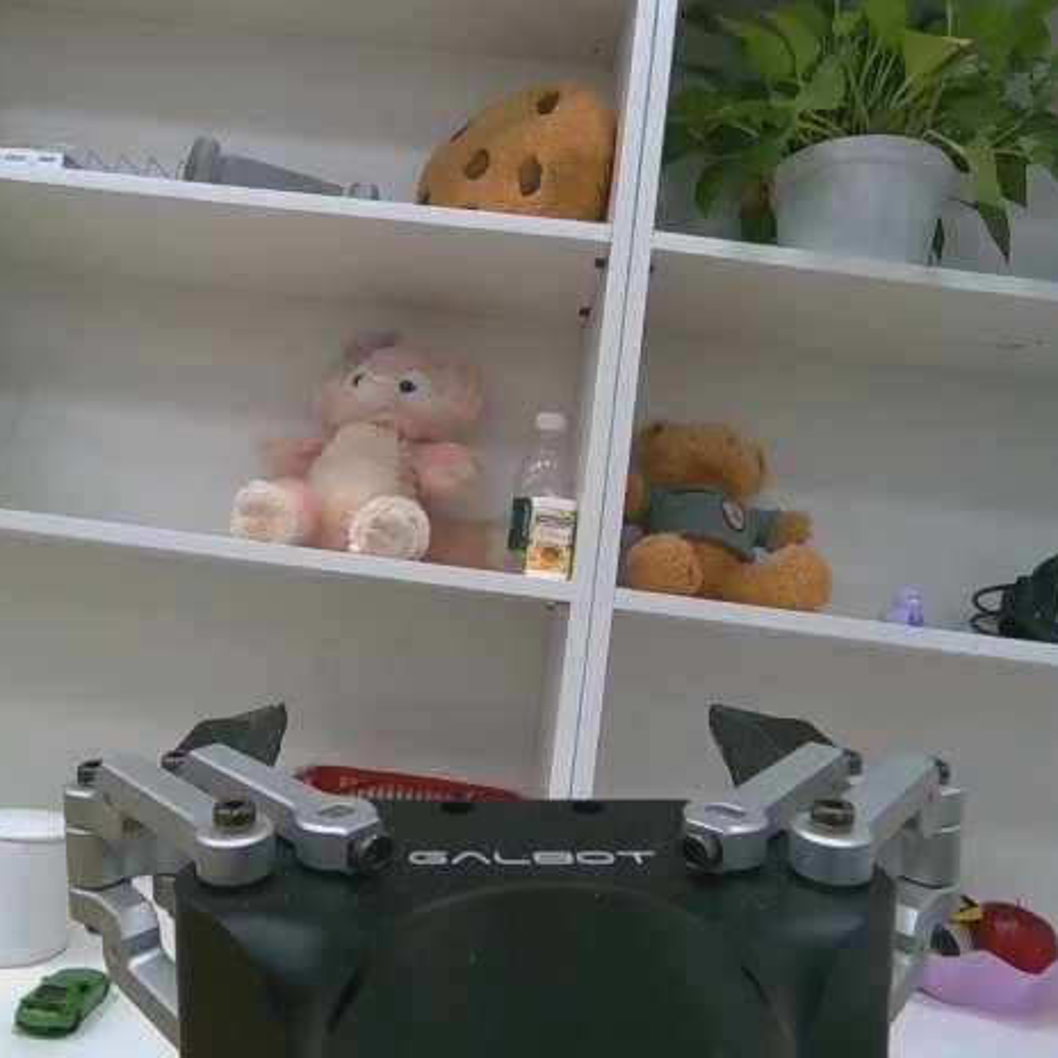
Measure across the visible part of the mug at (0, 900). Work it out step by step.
Physical size ≈ 11.6 cm
Edge pixels: (0, 808), (0, 967)
Size in pixels = 967 - 808 = 159 px
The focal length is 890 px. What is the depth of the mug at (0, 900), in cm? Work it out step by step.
Distance from the camera = focal length × physical size / size in pixels = 890 × 11.6 / 159 = 64.9 cm
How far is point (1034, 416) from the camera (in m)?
1.065
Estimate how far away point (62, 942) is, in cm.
68.7
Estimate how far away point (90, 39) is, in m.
1.152
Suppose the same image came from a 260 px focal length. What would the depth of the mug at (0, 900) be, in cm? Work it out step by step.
Distance from the camera = focal length × physical size / size in pixels = 260 × 11.6 / 159 = 19.0 cm
